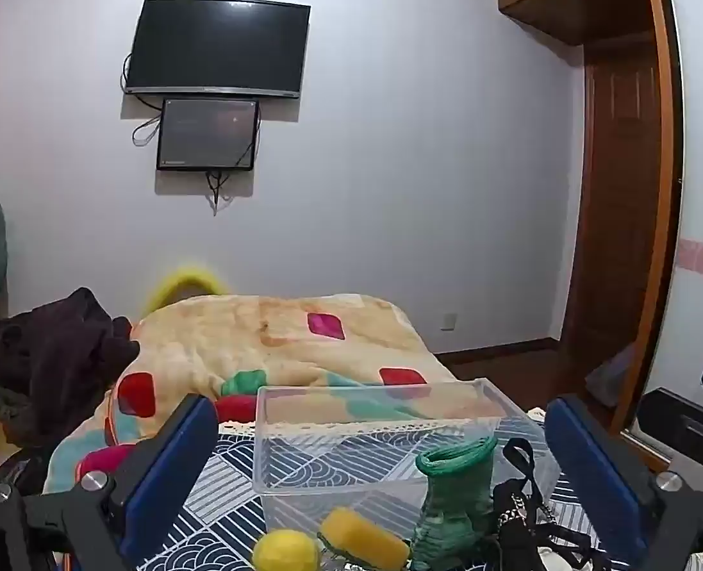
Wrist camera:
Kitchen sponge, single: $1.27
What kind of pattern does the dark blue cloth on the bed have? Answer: It has white line patterns, including parallel stripes and overlapping wave-like arcs.
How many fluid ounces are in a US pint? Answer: 16 fluid ounces
Say how far the point at <159, 180> is from the yellow ball @ <286, 561>. (Unit: cm) Answer: about 152 cm
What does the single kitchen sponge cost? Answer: The single kitchen sponge costs $1.27.
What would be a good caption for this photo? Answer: A gripper's view of a bedroom, with a clear plastic bin and a few small items in front of a colourful blanket.
I'd like the distance from the camera to the point at <564, 49>. (Unit: cm) Answer: about 190 cm
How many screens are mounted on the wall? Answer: Two screens
